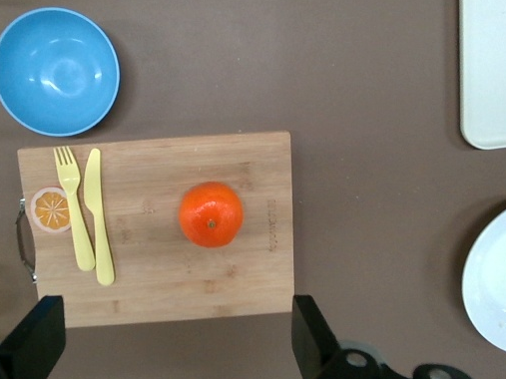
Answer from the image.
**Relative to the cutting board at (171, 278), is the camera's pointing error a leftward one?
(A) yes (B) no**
B

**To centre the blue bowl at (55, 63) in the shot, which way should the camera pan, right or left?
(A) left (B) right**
A

